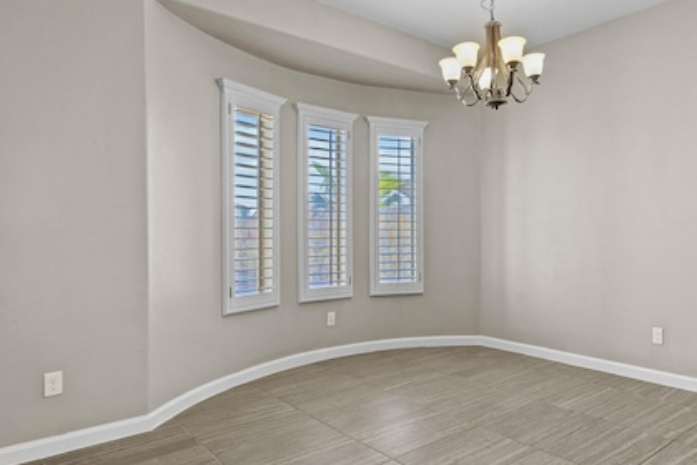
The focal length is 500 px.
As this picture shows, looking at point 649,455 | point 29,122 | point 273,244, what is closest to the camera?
point 649,455

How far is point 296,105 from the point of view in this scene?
4.60 metres

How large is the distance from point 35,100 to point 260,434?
7.38 ft

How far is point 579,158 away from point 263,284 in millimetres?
2996

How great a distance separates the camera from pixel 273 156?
4.41 metres

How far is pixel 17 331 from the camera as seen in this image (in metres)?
2.91

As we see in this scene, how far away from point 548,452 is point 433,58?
140 inches

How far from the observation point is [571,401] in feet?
11.0

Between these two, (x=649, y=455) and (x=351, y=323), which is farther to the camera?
(x=351, y=323)

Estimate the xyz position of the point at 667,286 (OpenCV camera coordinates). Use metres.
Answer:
(2.52, 0.43, 3.57)

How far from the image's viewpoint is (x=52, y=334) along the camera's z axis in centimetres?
300

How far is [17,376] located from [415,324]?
333 centimetres

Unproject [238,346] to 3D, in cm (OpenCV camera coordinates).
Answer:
(-85, 92, 416)

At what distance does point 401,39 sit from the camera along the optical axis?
14.6 feet

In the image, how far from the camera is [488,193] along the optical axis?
5.11m

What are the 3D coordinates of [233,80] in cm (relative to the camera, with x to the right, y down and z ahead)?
(-88, -122, 415)

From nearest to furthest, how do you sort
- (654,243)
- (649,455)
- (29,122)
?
(649,455) → (29,122) → (654,243)

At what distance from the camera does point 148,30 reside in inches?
130

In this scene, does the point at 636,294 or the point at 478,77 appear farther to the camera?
the point at 636,294

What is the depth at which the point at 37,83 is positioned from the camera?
117 inches

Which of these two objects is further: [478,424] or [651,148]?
[651,148]

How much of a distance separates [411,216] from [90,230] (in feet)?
9.58

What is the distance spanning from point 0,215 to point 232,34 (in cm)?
194
